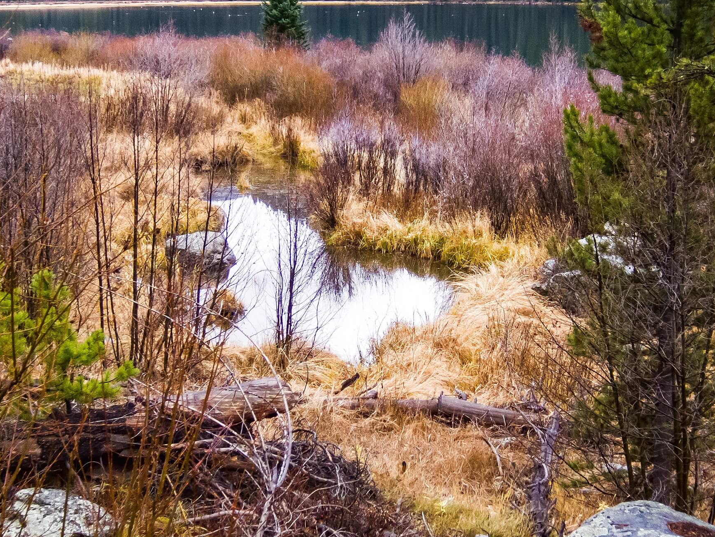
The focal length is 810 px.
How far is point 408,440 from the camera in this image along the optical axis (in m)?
5.99

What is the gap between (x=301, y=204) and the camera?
14.0 meters

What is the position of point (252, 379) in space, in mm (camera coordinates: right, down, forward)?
(-727, 767, 5696)

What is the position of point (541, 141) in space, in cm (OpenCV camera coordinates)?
(292, -202, 1276)

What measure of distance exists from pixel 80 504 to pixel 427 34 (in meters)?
50.9

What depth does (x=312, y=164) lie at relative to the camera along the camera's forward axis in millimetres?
17423

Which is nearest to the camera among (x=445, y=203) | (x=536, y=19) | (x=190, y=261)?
(x=190, y=261)

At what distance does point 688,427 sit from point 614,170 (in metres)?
1.99

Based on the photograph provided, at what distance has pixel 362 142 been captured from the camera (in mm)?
14437

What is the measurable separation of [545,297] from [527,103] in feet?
28.0

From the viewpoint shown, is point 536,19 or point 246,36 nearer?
point 246,36

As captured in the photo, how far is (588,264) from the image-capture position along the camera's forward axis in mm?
4763

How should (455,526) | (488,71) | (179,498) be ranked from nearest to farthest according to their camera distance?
(179,498) < (455,526) < (488,71)

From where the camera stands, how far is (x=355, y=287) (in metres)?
11.0

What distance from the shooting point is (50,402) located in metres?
3.15

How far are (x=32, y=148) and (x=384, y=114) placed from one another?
12718mm

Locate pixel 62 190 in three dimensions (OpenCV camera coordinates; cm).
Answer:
(-264, -70, 745)

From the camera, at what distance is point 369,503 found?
13.3 feet

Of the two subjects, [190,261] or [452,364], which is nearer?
[452,364]

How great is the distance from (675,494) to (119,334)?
4778mm

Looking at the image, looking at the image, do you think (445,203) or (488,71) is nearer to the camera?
(445,203)

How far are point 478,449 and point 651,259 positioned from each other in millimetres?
2287

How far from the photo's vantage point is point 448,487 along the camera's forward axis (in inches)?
211
